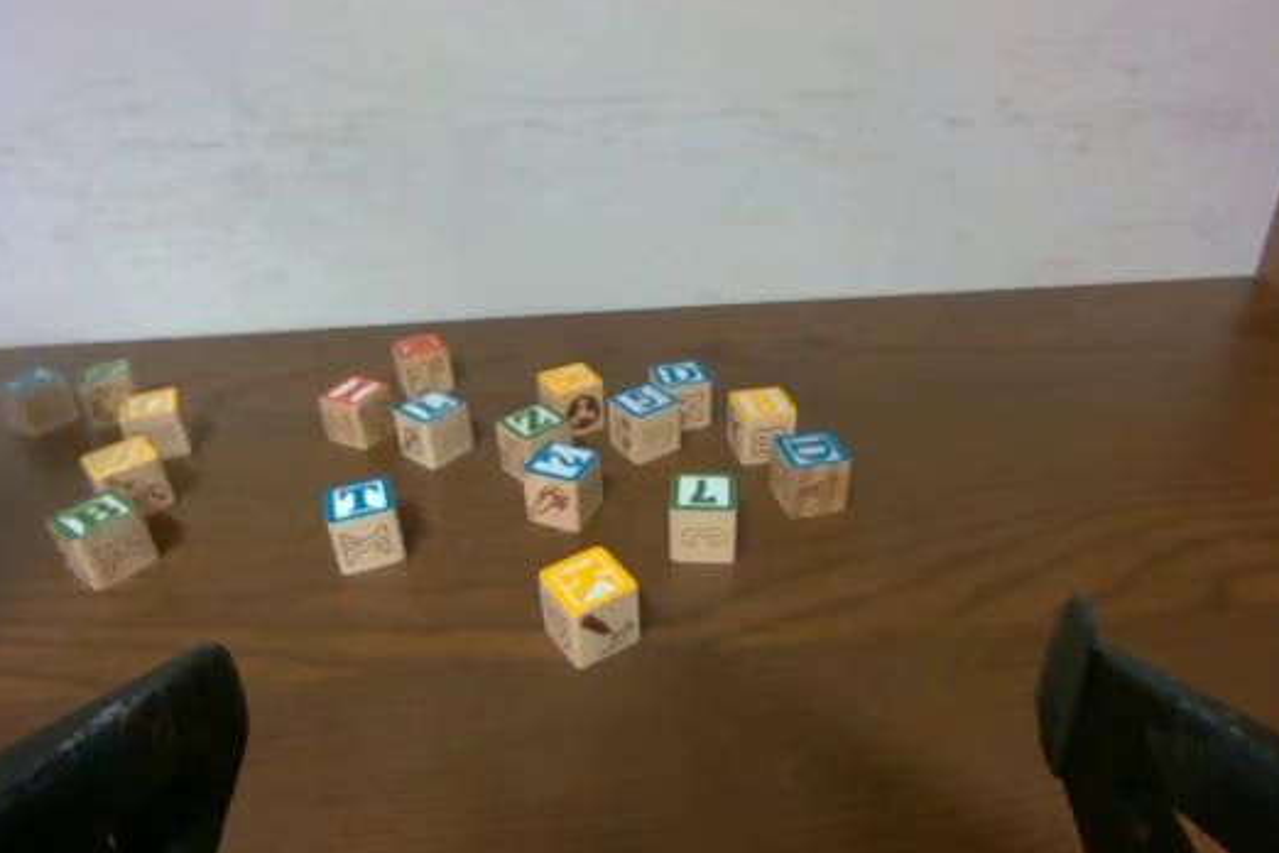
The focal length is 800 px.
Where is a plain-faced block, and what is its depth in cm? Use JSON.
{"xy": [807, 479], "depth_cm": 38.3}
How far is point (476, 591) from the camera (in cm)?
35.5
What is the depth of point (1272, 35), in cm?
56.9
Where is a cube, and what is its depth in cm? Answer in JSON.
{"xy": [361, 503], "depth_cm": 36.0}
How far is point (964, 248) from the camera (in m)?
0.62
